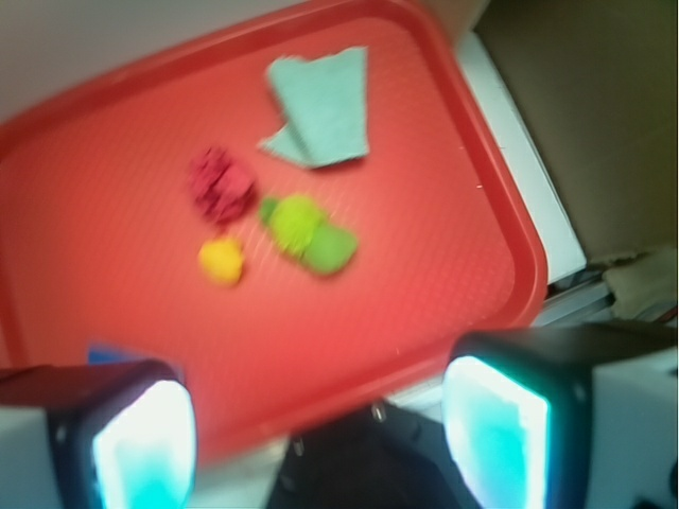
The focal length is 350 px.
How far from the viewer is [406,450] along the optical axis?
0.25 m

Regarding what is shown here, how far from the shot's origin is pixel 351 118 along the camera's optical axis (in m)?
0.30

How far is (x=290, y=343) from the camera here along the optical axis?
288mm

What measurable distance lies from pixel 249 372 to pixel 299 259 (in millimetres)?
102

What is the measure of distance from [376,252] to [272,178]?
11.0 centimetres

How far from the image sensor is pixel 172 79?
0.31m

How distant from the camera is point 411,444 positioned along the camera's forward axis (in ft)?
0.82

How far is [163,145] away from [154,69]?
7.1 cm

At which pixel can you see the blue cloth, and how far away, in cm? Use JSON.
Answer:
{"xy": [320, 109], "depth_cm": 30.1}

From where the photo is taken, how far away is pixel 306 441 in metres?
0.26

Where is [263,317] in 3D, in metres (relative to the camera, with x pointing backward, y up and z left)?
(-0.291, -0.048, 0.049)

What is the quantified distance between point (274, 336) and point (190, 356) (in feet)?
0.23

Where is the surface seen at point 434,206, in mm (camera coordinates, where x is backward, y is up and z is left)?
(-301, 46, -97)

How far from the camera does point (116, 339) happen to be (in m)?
0.29

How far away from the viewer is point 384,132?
0.31m
